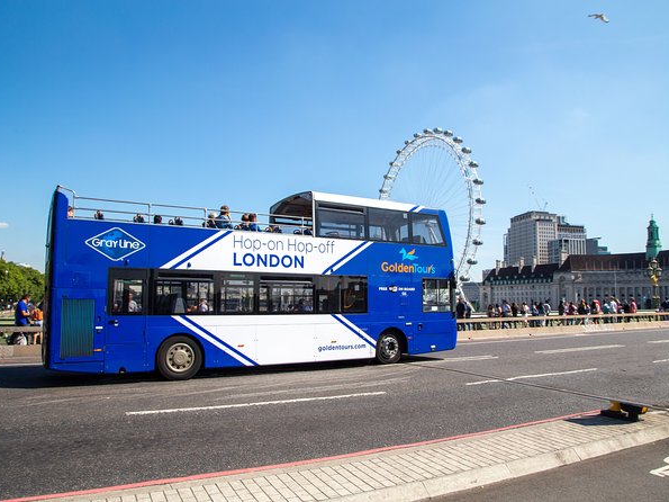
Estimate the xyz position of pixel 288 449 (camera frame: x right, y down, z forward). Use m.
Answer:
(-0.59, 2.54, 6.34)

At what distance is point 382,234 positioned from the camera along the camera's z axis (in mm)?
14900

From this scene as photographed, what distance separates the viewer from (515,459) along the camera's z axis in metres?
5.61

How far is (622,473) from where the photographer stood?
568 centimetres

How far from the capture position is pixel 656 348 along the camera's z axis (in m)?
19.8

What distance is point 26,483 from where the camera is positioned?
5.07 m

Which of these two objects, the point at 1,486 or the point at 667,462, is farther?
the point at 667,462

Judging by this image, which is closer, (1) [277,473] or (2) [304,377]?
(1) [277,473]

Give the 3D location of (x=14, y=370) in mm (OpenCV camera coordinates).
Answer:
(-8702, 3255, 13385)

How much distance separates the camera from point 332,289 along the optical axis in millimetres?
13906

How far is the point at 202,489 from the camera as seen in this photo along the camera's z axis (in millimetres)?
4665

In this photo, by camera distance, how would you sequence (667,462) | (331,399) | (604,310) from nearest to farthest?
1. (667,462)
2. (331,399)
3. (604,310)

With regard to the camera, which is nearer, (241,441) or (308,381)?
(241,441)

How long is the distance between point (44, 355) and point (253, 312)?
4.72 m

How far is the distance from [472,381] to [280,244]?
589 centimetres

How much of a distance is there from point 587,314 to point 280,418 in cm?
3244

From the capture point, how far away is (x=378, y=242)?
14.8 meters

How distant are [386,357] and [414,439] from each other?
8015mm

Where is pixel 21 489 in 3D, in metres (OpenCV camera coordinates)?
(-3.12, 2.37, 4.91)

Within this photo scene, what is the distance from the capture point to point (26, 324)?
1798cm

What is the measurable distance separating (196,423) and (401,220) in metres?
9.46

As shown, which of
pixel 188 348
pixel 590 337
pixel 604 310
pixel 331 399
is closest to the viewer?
pixel 331 399

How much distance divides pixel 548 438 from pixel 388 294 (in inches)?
333
